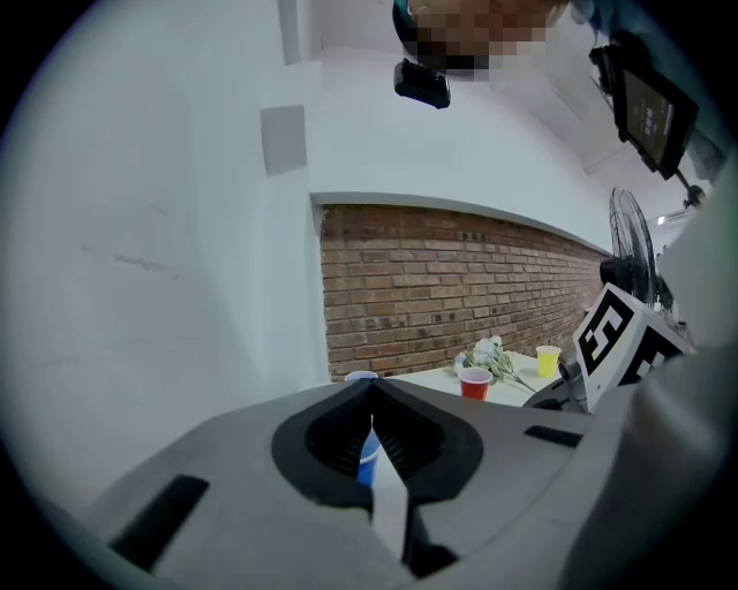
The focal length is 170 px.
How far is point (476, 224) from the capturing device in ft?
2.806

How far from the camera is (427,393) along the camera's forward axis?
0.084 m

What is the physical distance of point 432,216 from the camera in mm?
810

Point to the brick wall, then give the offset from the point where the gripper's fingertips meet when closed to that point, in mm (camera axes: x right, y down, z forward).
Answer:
[461, 277], offset (461, -142, 707)

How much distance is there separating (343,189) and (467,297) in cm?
76.1

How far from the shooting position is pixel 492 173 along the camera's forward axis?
703 mm

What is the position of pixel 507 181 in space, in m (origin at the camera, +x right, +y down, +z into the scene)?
(0.784, -0.642, 0.723)

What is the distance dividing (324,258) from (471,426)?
0.731m

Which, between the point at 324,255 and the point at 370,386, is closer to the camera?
the point at 370,386

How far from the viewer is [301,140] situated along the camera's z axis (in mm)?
444

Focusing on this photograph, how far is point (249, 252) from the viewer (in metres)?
0.419

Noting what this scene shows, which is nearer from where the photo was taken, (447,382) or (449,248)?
(447,382)

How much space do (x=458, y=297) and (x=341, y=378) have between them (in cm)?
66.5

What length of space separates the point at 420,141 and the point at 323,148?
1.452 ft

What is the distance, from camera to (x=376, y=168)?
60.3 centimetres

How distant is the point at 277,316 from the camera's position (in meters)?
0.481

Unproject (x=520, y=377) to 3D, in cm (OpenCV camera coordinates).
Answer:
(44.2, 24.3, 38.4)

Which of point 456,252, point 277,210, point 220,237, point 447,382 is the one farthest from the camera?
point 456,252
